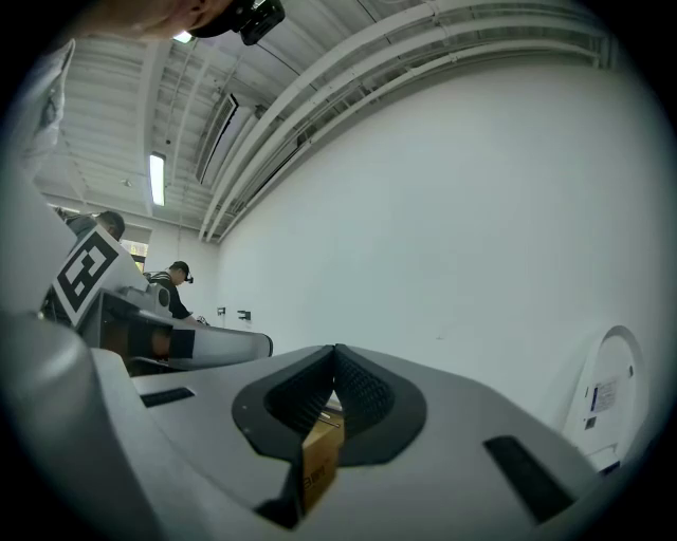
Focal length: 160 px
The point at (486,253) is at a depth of 46 centimeters.
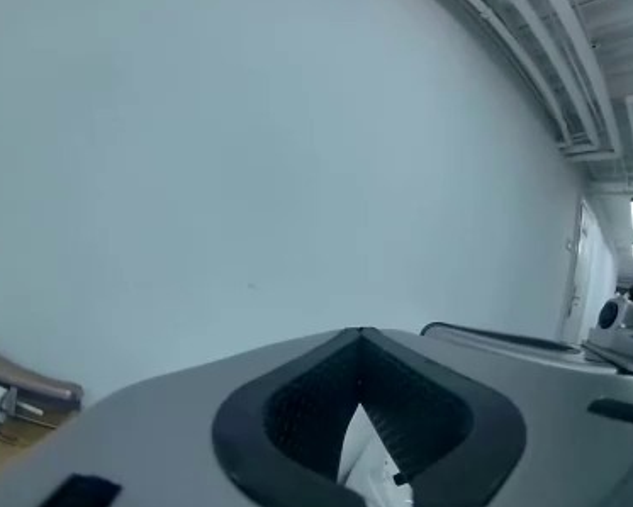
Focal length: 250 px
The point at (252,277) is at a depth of 69 centimeters.
